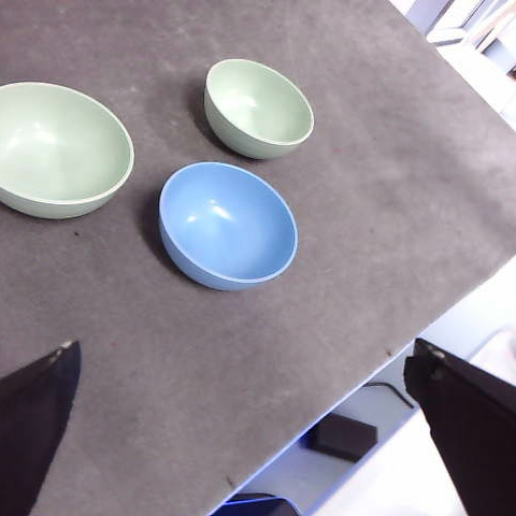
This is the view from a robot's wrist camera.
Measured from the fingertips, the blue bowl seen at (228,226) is 386 millimetres away.
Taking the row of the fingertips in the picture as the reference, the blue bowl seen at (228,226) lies above it.
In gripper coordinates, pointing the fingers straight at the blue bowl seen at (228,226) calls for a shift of 19 millimetres to the left and 76 millimetres down.
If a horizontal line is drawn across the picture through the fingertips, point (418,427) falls below it.
